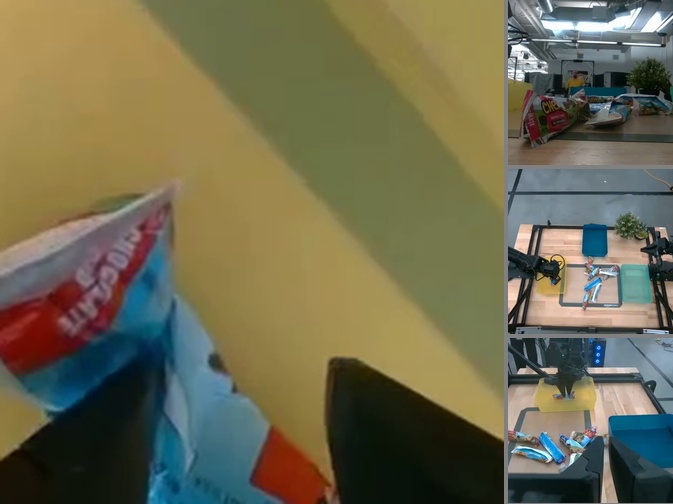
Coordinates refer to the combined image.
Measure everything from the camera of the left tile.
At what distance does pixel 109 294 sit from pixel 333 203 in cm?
6.0

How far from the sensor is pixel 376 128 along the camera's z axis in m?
0.142

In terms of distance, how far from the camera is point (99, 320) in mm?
96

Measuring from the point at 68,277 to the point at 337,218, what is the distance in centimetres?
6.6

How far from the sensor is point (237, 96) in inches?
5.24

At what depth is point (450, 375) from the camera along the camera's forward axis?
0.154 meters

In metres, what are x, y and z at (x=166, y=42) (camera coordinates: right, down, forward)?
(-0.016, -0.038, 0.128)

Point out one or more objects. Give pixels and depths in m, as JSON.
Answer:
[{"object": "blue-and-white bar", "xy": [81, 305], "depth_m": 0.093}]

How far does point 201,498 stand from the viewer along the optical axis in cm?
12.0

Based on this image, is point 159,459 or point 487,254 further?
point 487,254

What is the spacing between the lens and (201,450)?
0.393 ft

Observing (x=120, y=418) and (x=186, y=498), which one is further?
(x=186, y=498)

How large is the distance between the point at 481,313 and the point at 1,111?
10.5 cm

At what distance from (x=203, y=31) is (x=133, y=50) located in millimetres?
13

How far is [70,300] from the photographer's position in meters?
0.092

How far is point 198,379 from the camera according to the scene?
12.1 cm

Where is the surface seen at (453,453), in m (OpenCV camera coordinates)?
(0.021, 0.021, 0.076)
